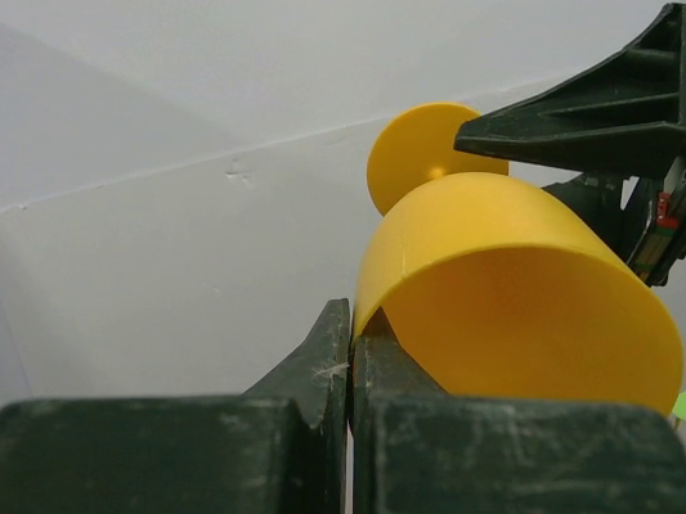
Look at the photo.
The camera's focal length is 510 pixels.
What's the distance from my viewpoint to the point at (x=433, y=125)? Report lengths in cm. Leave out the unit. 24.9
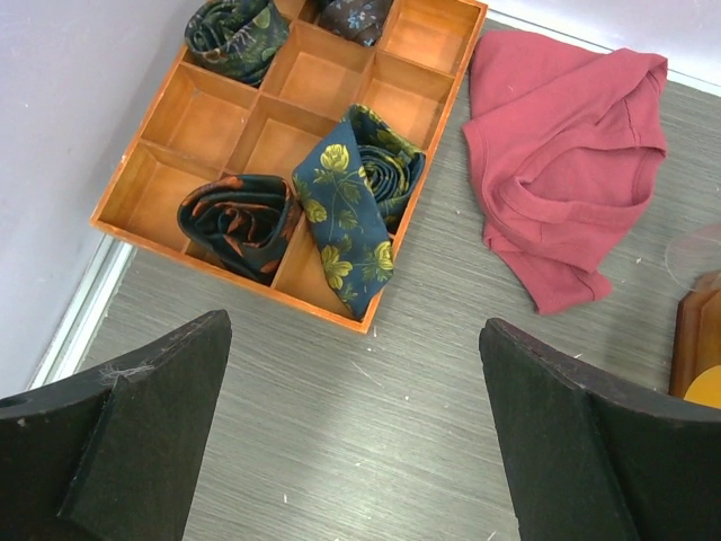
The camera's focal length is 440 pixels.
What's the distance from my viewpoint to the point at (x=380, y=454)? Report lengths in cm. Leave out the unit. 39.5
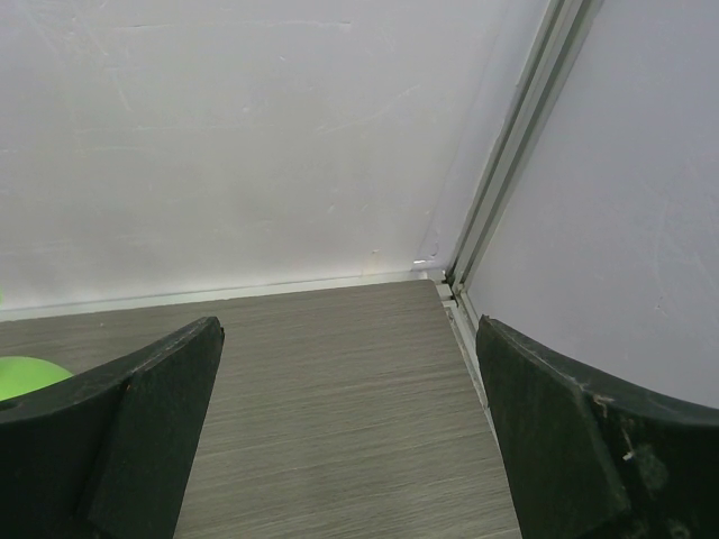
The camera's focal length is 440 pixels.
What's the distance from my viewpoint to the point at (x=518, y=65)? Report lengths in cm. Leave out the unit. 43.5
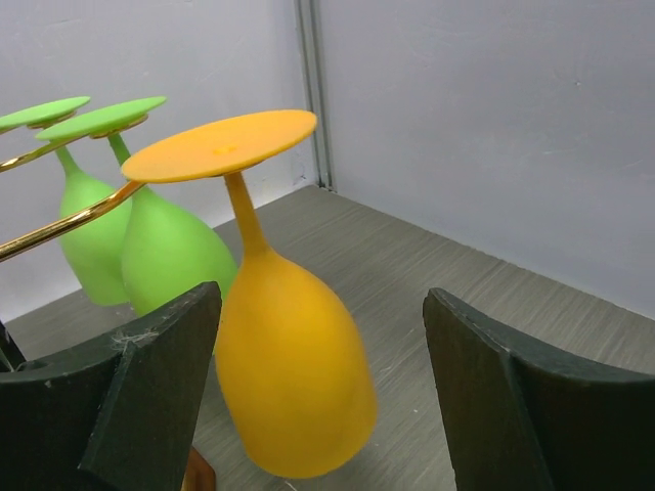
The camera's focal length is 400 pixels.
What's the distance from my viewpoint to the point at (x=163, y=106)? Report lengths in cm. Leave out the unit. 58.9
